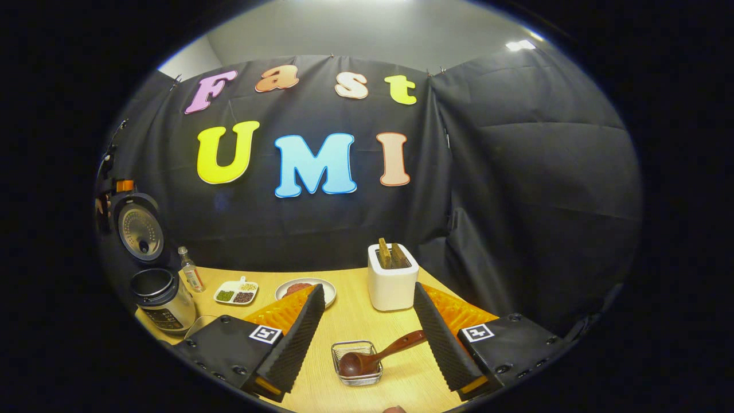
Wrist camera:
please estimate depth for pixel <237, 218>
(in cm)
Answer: About 65.1 cm.
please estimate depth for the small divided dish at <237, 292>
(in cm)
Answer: About 44.8 cm.
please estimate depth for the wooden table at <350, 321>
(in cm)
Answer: About 39.9 cm.
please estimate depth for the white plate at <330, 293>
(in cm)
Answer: About 52.3 cm.
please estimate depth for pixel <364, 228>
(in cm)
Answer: About 86.4 cm.
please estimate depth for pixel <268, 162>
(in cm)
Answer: About 68.1 cm.
